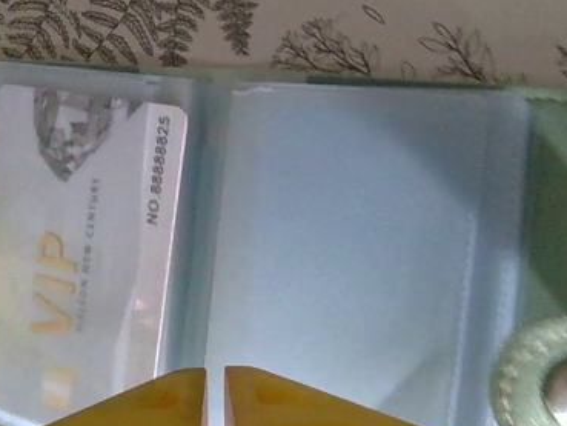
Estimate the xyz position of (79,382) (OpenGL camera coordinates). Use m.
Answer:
(-0.050, -0.041, -0.145)

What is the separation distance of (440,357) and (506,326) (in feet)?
0.045

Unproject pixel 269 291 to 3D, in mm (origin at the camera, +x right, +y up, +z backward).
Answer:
(-3, -16, -130)

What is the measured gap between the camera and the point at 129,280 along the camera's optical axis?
0.139 metres

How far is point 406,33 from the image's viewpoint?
129 mm

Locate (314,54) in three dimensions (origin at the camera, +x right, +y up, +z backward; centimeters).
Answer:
(0.7, 3.6, -13.5)

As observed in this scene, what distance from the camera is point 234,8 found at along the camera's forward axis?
0.457 ft

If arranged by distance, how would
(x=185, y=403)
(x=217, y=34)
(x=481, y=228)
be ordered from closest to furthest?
(x=185, y=403) < (x=481, y=228) < (x=217, y=34)

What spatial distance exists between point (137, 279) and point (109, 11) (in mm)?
70

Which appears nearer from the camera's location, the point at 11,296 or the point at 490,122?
the point at 490,122

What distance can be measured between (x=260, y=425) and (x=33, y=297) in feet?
0.310

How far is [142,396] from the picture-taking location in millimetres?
80

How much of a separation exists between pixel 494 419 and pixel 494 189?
1.70 inches

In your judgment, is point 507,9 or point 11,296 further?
point 11,296

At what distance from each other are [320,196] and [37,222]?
0.071 m

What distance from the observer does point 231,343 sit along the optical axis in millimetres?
133

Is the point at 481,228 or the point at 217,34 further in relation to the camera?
the point at 217,34

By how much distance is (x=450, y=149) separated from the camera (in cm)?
12.2

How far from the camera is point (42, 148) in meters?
0.142

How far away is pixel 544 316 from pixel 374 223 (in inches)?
1.41

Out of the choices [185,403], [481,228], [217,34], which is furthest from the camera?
[217,34]

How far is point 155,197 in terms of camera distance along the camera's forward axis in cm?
13.5

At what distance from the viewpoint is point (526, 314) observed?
0.121m
